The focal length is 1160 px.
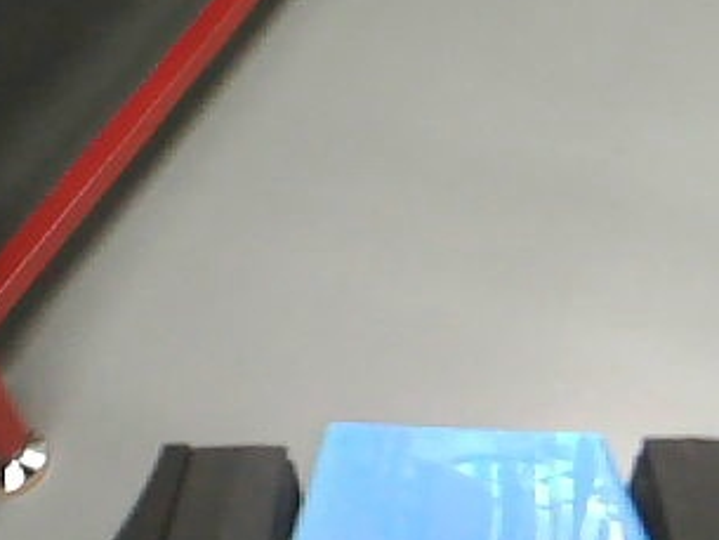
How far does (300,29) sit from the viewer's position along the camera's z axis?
6.027 feet

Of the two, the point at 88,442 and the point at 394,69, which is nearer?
the point at 88,442

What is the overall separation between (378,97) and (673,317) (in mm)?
561

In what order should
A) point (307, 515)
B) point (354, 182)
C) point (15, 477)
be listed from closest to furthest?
point (307, 515) → point (15, 477) → point (354, 182)

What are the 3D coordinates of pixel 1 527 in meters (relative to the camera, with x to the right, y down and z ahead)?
(-0.378, 0.272, 1.300)

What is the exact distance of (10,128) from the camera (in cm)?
169.9

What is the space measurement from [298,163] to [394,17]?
0.354 m

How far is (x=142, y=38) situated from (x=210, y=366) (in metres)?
0.621

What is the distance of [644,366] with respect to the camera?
1394 mm

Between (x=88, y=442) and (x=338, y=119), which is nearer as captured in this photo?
(x=88, y=442)

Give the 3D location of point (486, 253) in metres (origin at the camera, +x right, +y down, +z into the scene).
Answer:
(0.165, -0.021, 1.515)

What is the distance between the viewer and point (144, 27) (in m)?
1.825

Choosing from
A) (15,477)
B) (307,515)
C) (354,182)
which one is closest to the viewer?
(307,515)

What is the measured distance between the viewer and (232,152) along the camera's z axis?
5.465 ft

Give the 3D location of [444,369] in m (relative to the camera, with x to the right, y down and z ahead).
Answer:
(0.101, 0.119, 1.403)

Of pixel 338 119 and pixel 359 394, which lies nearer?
pixel 359 394

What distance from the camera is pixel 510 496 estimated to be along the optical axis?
4.03 inches

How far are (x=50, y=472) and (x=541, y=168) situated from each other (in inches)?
29.35

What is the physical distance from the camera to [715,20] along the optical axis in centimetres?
180.6

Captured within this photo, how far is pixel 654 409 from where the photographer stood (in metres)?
1.355

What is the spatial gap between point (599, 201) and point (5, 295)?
2.494 ft

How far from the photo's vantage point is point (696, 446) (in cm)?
11.1

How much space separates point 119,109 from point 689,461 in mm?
1657
